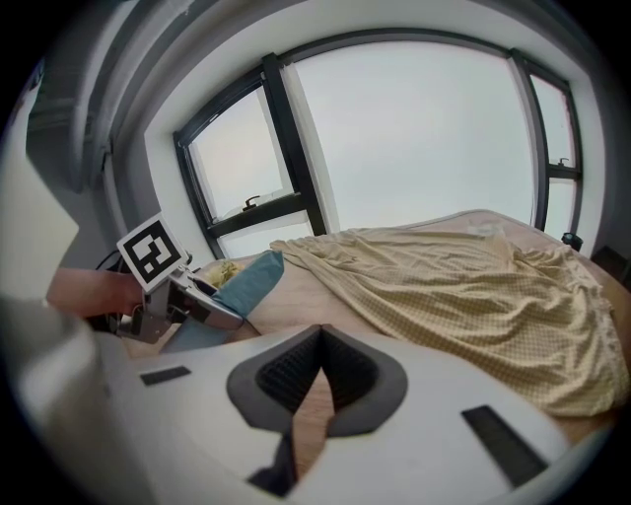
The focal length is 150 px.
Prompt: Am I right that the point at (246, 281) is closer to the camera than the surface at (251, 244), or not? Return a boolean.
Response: true

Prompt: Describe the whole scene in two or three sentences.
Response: The camera looks past a white gripper body with dark jaws onto a wooden surface in front of big dark-framed windows. A rumpled pale yellow cloth is spread over the right side. On the left, another device with a square black-and-white marker is next to a blue item.

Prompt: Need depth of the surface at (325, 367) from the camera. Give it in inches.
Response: Maybe 3.7 inches.

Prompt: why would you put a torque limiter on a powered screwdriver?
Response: It stops the driver from overtightening and stripping the screw or damaging the part.

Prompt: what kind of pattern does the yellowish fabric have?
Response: It has a small checked pattern.

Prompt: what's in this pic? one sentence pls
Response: A fisheye view from a gripper camera shows a wooden surface with a crumpled yellowish cloth on it, a second gripper-like device holding something blue on the left, and large windows behind.

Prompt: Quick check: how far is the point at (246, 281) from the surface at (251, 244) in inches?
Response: 36.6 inches or so.

